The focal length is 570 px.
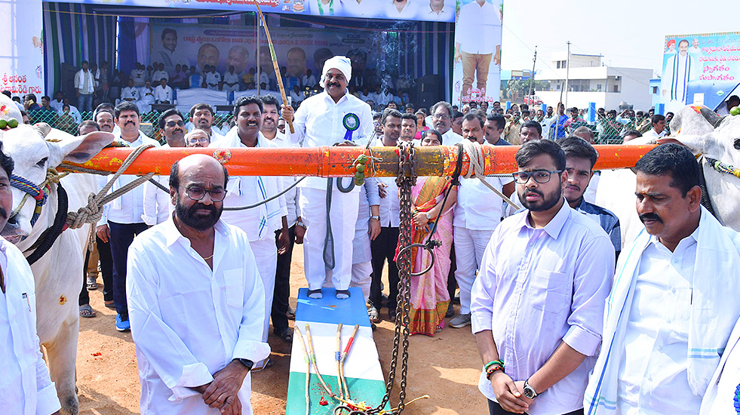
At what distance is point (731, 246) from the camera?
2.21 meters

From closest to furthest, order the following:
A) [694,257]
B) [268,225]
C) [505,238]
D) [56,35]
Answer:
[694,257]
[505,238]
[268,225]
[56,35]

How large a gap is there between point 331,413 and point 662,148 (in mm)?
2560

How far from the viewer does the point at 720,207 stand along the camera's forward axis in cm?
309

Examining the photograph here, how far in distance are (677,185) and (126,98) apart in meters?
20.8

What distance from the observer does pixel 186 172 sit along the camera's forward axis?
8.46 feet

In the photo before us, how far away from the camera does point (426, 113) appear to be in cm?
1959

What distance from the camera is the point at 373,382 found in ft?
13.4

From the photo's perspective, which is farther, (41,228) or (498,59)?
(498,59)

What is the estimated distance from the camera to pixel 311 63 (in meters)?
24.1

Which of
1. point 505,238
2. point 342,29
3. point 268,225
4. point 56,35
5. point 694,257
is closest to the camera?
point 694,257

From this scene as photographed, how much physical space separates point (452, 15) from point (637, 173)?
1825 cm

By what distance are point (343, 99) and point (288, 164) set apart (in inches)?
108

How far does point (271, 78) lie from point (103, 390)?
20.4 m

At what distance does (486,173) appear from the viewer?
3.17 meters

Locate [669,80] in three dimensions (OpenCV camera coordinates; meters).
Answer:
(13.95, -5.92, 26.38)

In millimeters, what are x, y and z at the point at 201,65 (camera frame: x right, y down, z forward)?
(-7042, -5960, 23845)

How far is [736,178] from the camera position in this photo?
9.80 feet

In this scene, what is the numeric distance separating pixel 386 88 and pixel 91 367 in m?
18.8

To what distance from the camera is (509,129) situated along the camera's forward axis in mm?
12815

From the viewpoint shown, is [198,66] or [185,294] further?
[198,66]

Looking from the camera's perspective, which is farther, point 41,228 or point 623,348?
point 41,228

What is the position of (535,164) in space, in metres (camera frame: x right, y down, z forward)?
(0.76, -0.20, 2.61)
